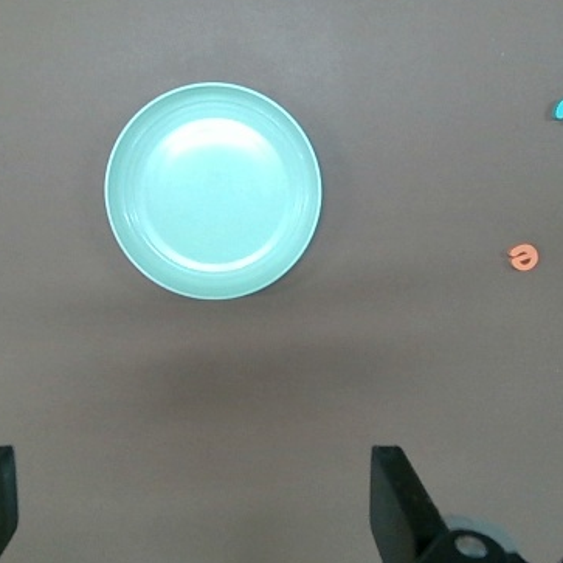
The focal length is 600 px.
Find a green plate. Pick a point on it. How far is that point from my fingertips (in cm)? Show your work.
Where the fingertips would meet: pixel (195, 458), depth ~ 16.4 cm
Green plate: pixel (213, 185), depth ~ 56.6 cm
Ahead = object depth - fingertip depth = 56.6 - 16.4 = 40.2 cm
Right of the fingertips ~ -0.8 cm
Down from the fingertips ~ -10.6 cm
Distance = sqrt(ahead**2 + right**2 + down**2) = sqrt(40.2**2 + (-0.8)**2 + (-10.6)**2) = 41.6 cm
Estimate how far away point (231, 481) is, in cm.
60.7
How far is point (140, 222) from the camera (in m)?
0.566
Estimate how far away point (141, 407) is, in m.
0.599
